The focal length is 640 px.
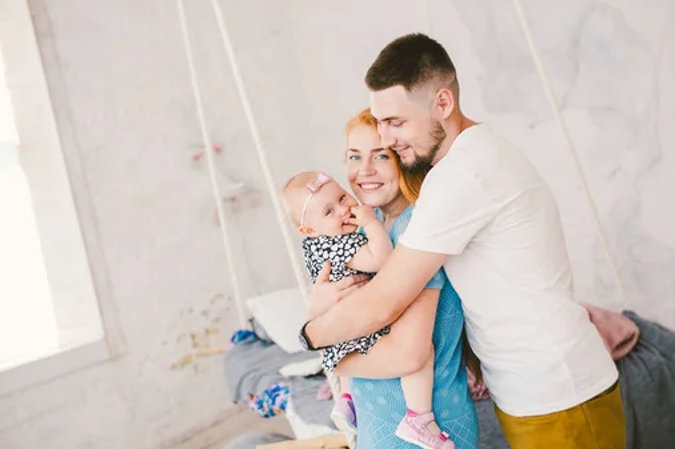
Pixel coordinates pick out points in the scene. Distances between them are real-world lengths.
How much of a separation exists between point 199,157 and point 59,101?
2.92ft

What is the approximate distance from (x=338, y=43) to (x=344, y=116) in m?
0.52

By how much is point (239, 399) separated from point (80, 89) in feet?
5.82

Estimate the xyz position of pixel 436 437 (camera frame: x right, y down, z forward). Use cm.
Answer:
(19, 41, 122)

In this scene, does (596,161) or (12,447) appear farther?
(596,161)

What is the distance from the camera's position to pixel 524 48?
3.82m

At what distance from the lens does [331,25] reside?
4.63 m

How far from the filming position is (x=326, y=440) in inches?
74.6

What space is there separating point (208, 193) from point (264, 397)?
158 cm

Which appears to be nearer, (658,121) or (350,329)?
(350,329)

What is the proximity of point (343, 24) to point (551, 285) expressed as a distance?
3.65 meters

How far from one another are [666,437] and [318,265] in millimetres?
1497

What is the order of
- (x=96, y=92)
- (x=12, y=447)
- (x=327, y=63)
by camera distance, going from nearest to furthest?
1. (x=12, y=447)
2. (x=96, y=92)
3. (x=327, y=63)

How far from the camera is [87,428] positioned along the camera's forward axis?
3.15 metres

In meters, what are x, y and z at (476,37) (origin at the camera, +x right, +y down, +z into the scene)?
(0.86, -1.15, 3.96)

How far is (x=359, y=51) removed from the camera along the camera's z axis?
4511mm

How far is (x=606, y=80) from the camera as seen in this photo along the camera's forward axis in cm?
363

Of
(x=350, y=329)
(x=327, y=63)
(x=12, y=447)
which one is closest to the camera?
(x=350, y=329)

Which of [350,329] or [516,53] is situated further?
[516,53]

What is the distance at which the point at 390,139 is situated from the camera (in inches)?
54.3

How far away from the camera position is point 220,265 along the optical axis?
13.0 ft

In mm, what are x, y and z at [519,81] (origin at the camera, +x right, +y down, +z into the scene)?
(1102, -863, 3870)

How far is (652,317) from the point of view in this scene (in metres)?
3.66
